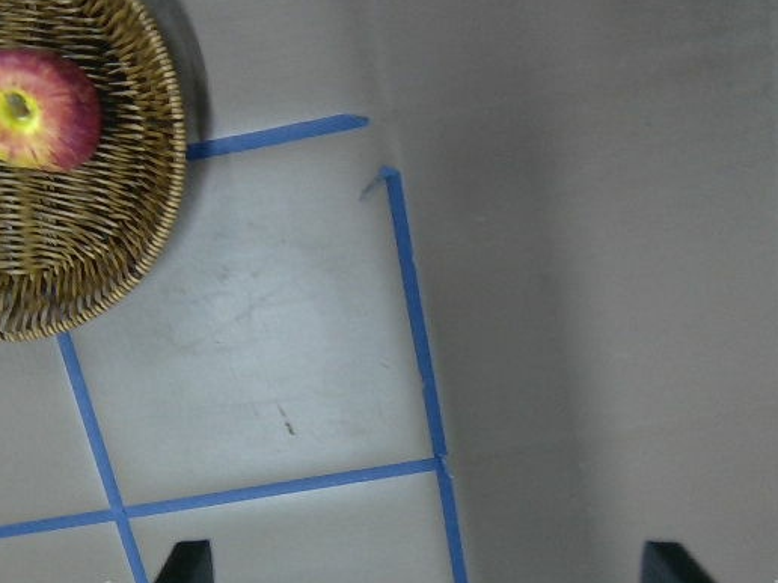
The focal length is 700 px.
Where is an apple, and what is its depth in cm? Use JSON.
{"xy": [29, 112], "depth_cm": 36.3}
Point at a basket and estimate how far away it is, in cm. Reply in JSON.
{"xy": [15, 255], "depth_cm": 42.9}
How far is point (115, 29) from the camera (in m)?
0.380
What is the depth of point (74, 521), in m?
0.486
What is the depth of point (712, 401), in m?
0.466
